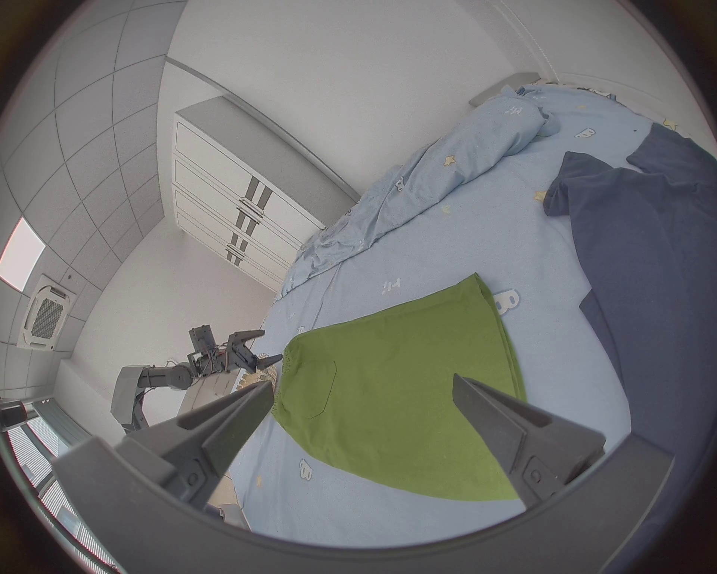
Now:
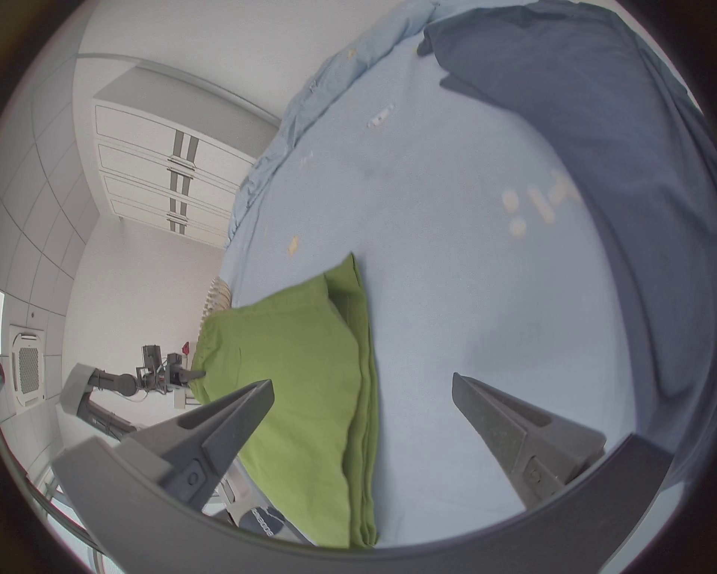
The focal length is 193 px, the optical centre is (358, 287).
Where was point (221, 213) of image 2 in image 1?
[278, 261]
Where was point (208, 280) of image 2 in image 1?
[249, 315]
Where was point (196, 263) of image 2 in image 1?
[243, 296]
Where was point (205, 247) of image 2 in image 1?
[255, 284]
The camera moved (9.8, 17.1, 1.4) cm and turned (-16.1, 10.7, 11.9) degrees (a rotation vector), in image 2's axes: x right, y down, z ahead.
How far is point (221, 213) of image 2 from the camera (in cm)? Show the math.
Match in image 1: (278, 261)
Lens distortion: too large to triangulate
Depth by eye ≈ 158.0 cm
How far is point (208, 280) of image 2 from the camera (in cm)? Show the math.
Match in image 1: (249, 315)
Lens distortion: too large to triangulate
Depth by eye ≈ 218.5 cm
